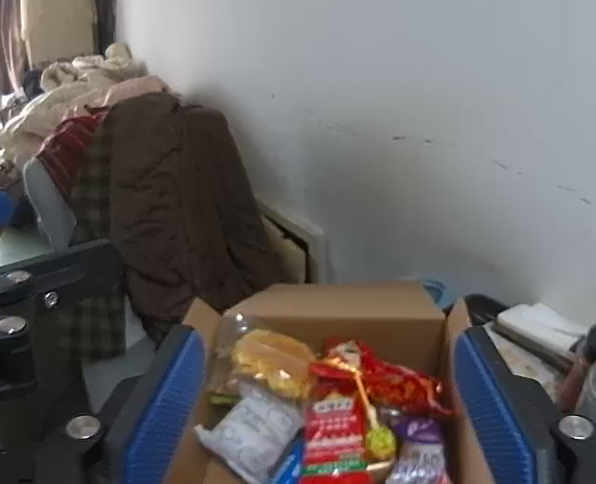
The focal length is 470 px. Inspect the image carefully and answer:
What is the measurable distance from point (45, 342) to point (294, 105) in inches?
32.70

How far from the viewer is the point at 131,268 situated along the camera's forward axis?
2.801 ft

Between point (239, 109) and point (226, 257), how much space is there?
47.3cm

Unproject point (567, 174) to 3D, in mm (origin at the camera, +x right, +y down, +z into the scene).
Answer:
(326, -78, 493)

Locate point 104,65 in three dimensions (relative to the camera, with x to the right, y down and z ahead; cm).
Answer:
(-99.1, -86.9, 208.8)

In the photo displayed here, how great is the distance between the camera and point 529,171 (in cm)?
54.2

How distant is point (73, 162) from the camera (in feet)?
2.683

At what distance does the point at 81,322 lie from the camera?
31.69 inches

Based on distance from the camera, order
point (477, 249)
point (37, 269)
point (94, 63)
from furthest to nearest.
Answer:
point (94, 63)
point (477, 249)
point (37, 269)

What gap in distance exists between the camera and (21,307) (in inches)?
4.38

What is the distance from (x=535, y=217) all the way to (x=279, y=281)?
618mm

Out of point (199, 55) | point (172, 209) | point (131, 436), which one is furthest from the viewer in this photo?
point (199, 55)

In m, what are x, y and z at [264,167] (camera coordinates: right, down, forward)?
(-0.088, -0.195, 1.210)

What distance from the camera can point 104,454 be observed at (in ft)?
0.283

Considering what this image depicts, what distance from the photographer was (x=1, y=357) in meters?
0.096

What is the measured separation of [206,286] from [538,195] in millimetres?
668

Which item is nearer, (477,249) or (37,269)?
(37,269)

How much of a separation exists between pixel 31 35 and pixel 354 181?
8.620 feet

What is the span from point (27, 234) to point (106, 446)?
70.79 inches

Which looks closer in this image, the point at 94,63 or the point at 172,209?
the point at 172,209

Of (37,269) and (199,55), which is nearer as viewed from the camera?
(37,269)

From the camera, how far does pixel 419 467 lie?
34.0cm

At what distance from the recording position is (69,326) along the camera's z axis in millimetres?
792
